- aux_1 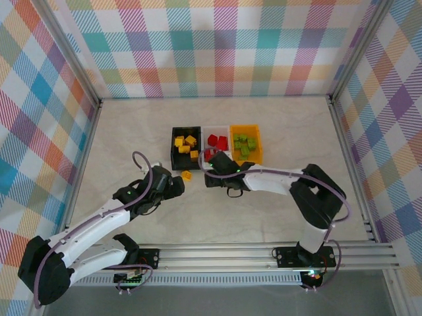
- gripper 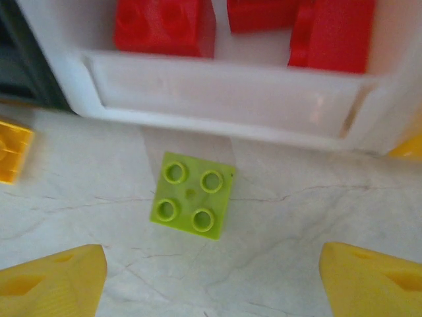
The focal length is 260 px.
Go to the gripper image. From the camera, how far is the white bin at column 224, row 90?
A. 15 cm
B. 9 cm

B

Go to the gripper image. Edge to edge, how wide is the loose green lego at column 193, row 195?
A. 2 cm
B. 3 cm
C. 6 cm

B

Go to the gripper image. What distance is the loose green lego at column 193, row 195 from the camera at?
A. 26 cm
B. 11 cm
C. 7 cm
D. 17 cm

B

